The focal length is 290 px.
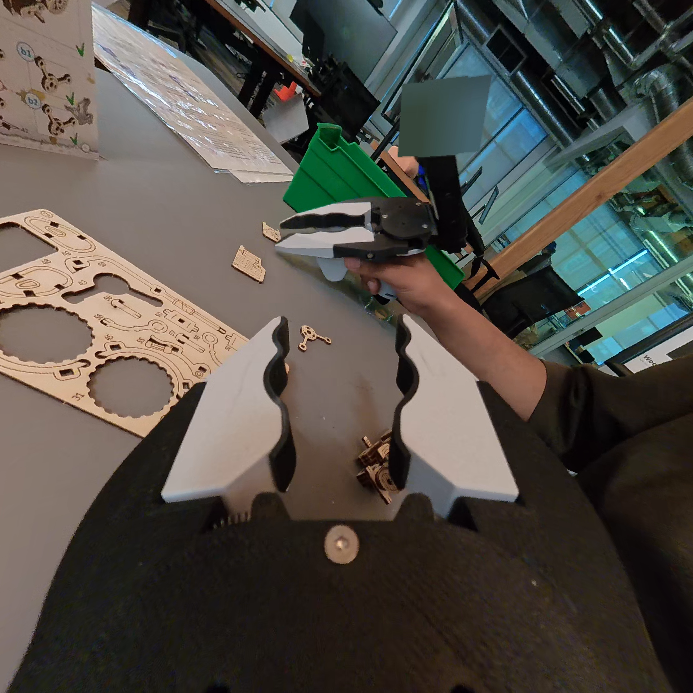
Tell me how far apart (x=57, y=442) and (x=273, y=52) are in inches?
107.63

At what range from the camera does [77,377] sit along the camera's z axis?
12.5cm

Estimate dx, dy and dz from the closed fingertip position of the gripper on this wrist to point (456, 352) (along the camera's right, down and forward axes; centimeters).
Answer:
(14.3, 2.3, 22.6)

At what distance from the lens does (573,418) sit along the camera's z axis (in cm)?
36.5

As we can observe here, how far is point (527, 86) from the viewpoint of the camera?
15.343ft

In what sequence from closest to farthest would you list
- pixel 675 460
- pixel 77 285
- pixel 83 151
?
pixel 77 285 < pixel 83 151 < pixel 675 460

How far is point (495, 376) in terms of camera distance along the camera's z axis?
381 millimetres

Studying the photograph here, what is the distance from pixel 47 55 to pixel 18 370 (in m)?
0.19

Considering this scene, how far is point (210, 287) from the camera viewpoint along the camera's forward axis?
215 millimetres

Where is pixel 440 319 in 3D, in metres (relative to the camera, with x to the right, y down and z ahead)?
(0.114, -0.032, 0.351)

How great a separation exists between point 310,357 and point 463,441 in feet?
0.59

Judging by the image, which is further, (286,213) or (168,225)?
(286,213)

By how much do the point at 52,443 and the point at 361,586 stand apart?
13.1cm

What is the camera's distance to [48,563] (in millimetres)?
93

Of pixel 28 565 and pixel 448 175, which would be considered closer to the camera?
pixel 28 565

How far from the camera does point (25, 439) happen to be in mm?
106

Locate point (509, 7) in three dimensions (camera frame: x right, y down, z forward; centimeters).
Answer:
(204.9, -426.9, 366.4)

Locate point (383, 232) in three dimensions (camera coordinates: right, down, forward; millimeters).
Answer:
(36, -112, 288)

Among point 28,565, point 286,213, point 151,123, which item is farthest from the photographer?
point 286,213

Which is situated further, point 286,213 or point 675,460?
point 286,213

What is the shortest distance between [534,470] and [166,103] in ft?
1.63

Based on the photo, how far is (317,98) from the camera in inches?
103.75

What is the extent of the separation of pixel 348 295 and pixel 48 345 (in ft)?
0.92

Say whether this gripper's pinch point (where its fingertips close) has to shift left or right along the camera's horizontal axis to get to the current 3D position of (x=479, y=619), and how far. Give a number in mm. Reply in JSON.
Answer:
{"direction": "right", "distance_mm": 19}

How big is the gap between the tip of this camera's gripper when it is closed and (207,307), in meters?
0.11

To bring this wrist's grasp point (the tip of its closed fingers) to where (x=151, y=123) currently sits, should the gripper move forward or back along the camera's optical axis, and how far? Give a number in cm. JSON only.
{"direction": "forward", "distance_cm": 14.6}

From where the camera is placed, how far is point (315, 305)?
29.7 cm
